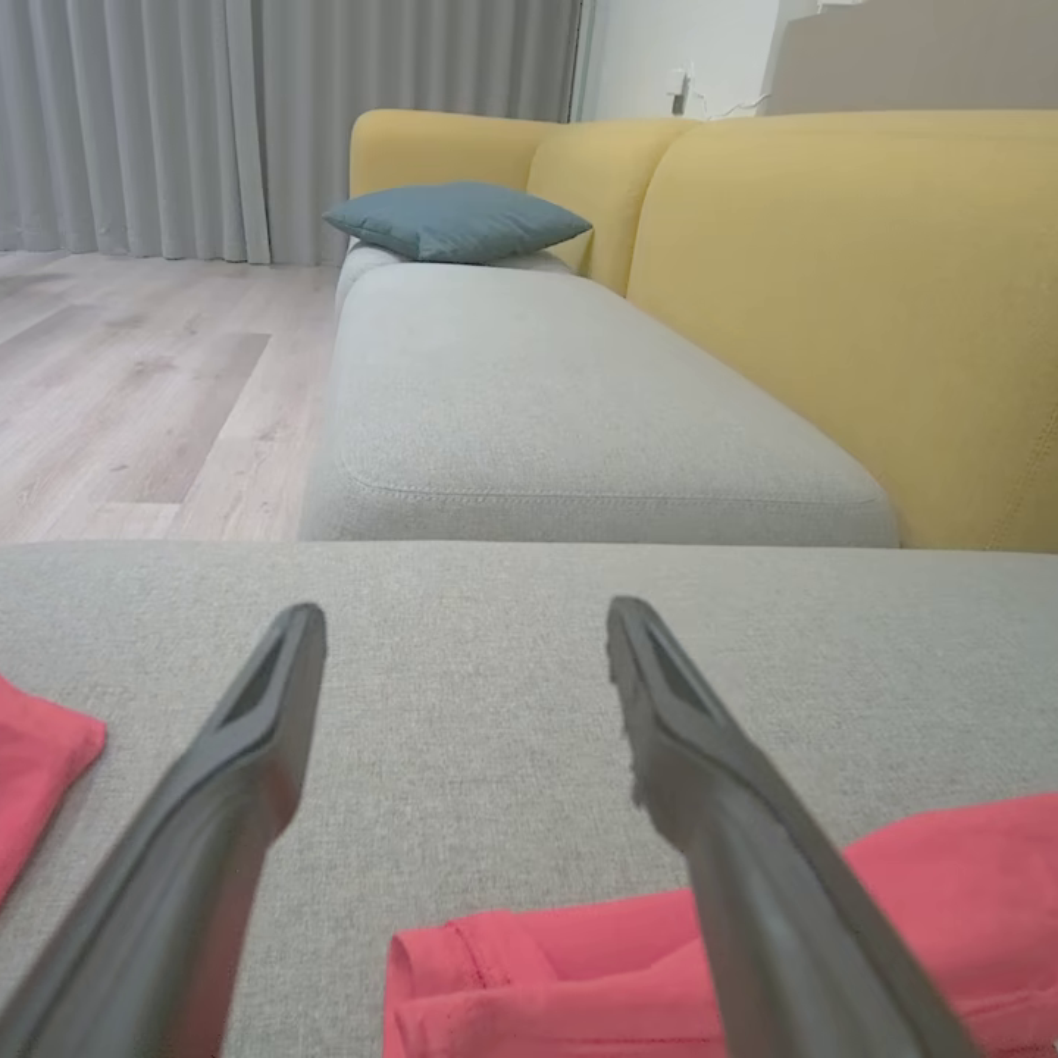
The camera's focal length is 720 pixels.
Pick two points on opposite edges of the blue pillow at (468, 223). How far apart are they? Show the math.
Physical size ≈ 64.1 cm
Endpoints: (329, 223), (591, 223)
Apparent size = 591 - 329 = 262 px
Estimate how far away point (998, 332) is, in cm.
62.3
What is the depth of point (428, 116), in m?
2.61
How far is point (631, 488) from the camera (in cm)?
63.5
